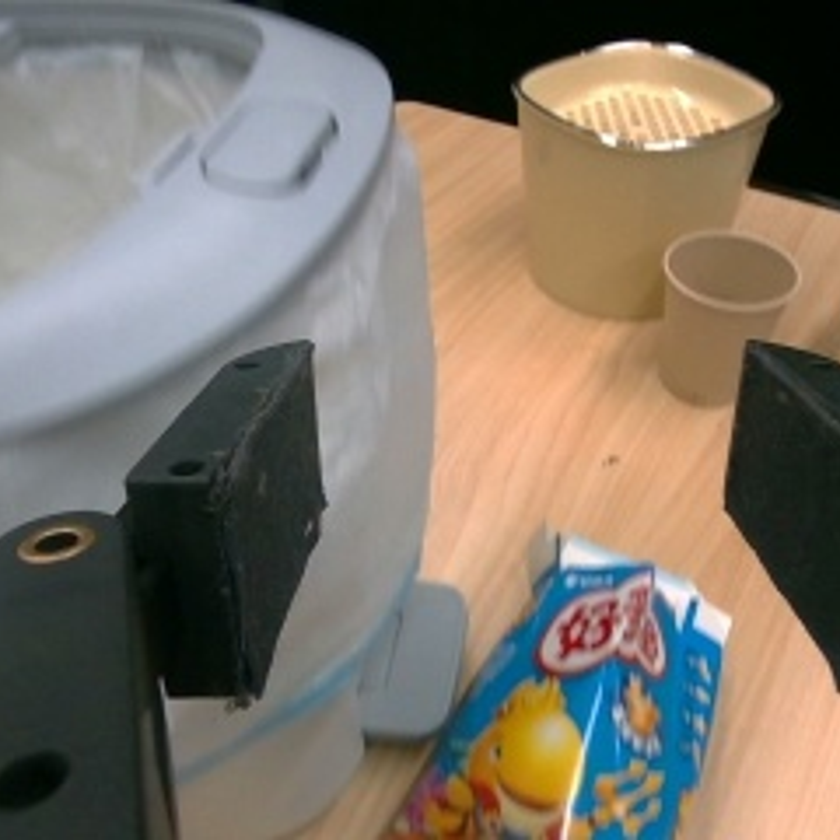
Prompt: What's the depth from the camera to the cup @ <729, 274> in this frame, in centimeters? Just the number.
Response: 45.2

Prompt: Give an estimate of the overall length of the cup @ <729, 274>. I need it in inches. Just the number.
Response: 3.9

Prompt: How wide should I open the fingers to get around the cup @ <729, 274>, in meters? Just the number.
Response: 0.056

